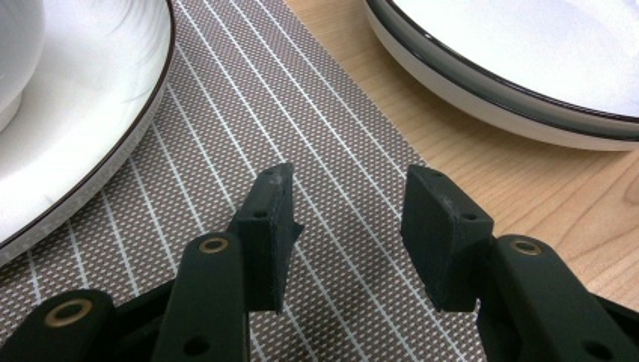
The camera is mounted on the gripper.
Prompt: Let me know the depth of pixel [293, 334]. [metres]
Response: The depth is 0.099 metres.

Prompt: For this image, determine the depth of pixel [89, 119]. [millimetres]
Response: Somewhere near 125 millimetres.

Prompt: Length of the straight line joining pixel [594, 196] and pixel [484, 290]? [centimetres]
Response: It comes to 10.4 centimetres.

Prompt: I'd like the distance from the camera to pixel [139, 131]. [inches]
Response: Roughly 4.0 inches from the viewpoint.

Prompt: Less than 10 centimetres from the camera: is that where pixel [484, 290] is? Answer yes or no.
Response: Yes.

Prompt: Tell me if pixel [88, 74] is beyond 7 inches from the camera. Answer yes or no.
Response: No.

